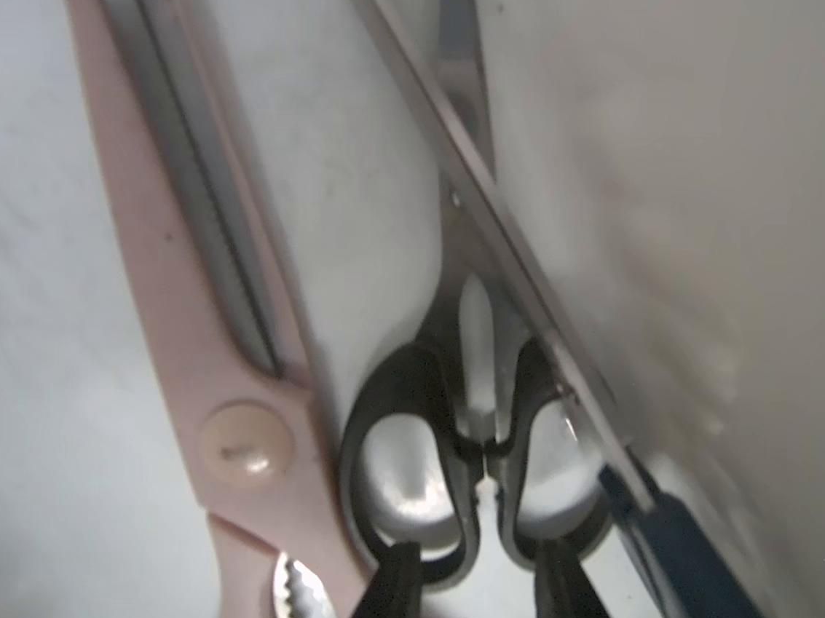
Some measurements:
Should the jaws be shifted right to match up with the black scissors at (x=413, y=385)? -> No.
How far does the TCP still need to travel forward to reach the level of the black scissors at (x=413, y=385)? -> Around 1.6 centimeters.
